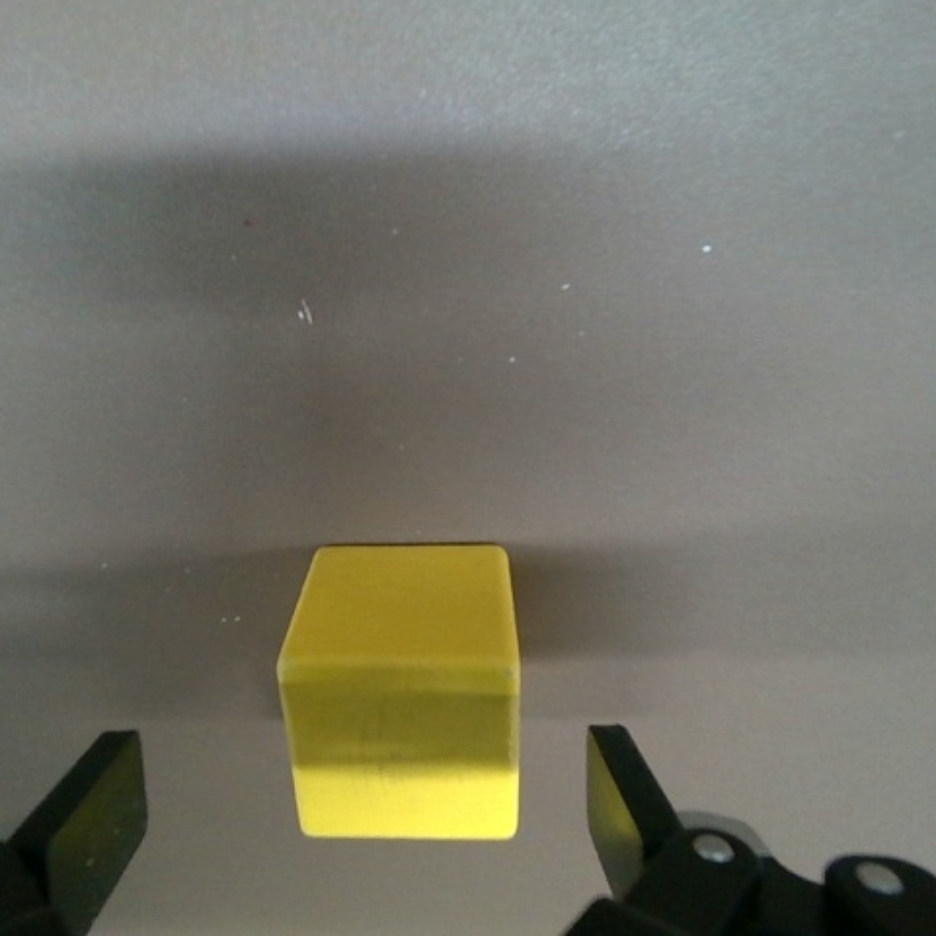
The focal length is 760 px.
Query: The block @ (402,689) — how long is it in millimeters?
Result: 68
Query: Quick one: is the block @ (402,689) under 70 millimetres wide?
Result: Yes.
